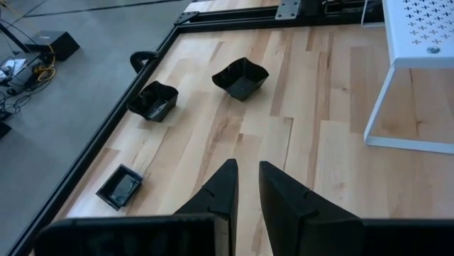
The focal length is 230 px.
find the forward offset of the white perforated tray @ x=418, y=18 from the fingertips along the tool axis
Approx. 17.5cm.
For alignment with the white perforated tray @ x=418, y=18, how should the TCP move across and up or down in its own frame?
Right by 19.4cm; up by 8.4cm.
